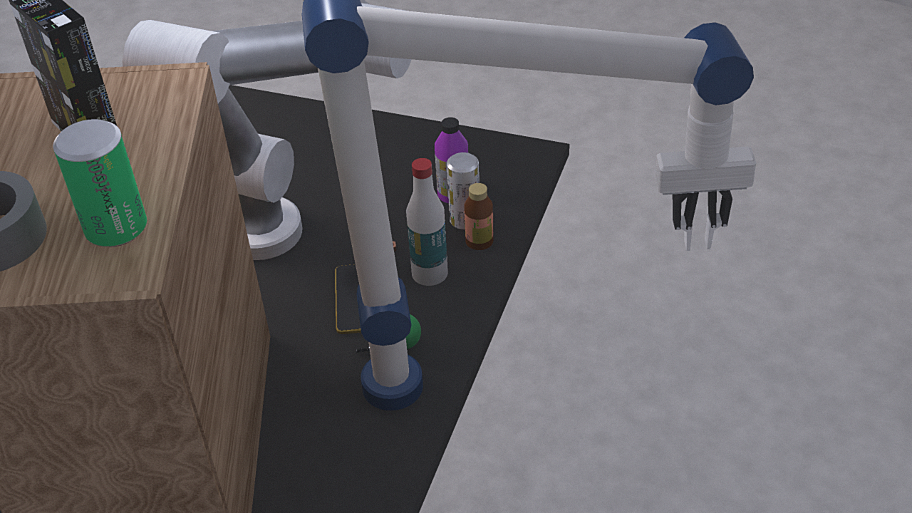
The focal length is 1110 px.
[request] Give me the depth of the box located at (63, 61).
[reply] 1.18 metres.
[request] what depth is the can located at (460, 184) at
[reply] 1.84 metres.
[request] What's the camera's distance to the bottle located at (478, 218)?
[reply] 1.83 metres.
